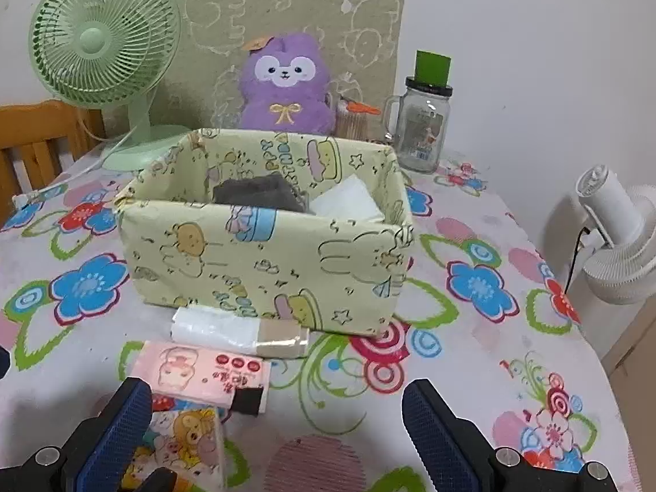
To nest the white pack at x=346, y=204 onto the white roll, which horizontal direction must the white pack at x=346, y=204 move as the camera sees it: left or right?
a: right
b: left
b
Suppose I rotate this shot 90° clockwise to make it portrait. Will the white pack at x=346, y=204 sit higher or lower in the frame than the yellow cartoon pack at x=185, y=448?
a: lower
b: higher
a
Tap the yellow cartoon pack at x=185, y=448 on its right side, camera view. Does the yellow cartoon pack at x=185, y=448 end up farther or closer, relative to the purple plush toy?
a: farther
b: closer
a
